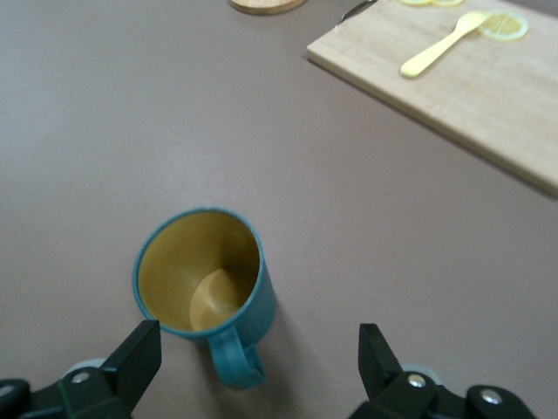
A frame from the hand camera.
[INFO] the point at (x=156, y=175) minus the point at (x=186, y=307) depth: 3.6 inches.
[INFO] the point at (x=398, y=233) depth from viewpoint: 12.1 inches.
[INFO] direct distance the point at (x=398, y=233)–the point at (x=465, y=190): 3.3 inches.
